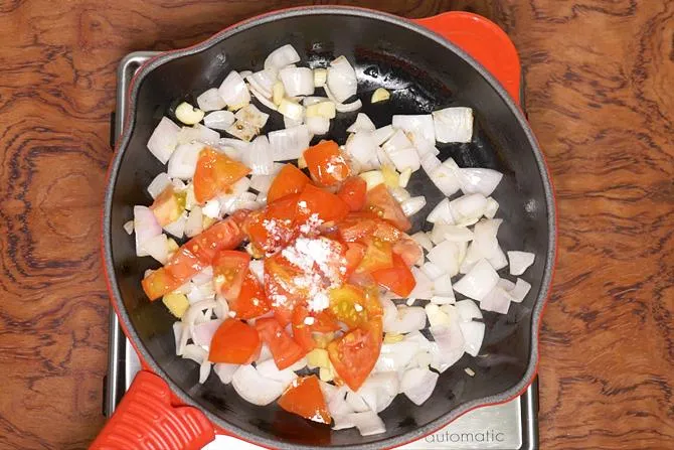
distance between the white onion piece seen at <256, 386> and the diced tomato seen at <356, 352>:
63 millimetres
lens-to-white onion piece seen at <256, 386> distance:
615 millimetres
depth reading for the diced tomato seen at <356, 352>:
599 millimetres
